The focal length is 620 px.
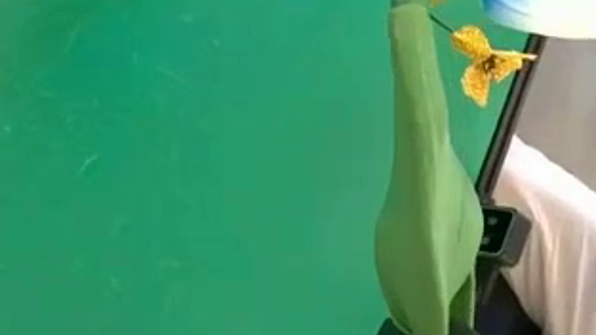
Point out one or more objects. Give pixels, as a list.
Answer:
- green stem (414, 172)

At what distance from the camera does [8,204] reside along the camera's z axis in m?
0.368

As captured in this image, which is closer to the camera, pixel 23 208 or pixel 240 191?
pixel 23 208

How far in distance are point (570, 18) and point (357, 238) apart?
0.337m

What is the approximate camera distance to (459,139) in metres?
0.559

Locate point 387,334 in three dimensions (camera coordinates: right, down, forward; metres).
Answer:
(0.014, 0.025, 0.091)

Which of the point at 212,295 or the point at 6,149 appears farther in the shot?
the point at 212,295

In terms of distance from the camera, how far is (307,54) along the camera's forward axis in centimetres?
47.3

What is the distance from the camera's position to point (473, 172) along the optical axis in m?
0.570

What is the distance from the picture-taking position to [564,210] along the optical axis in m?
1.057

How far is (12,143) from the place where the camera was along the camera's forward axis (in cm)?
37.0

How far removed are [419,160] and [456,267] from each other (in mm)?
17

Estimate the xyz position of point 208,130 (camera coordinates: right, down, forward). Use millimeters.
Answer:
(-60, -24, 431)

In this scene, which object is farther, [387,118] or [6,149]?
[387,118]

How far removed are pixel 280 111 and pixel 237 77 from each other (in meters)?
0.041

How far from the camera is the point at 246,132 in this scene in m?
0.447

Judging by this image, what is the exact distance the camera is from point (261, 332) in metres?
0.449

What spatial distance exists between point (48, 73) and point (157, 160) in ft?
0.264
